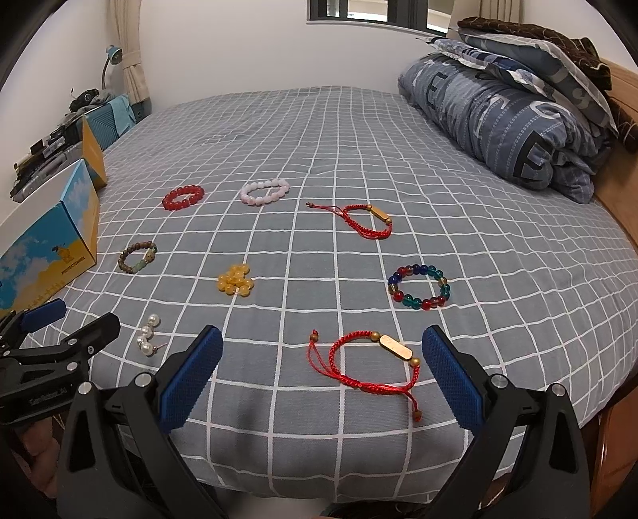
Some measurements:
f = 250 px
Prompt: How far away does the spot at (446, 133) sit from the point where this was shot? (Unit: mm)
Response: 713

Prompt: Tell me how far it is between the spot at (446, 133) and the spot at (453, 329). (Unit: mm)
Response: 793

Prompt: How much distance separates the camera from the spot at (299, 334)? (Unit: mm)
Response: 197

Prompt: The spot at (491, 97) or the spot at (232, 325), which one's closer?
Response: spot at (232, 325)

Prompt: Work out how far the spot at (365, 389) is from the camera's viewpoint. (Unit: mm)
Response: 156

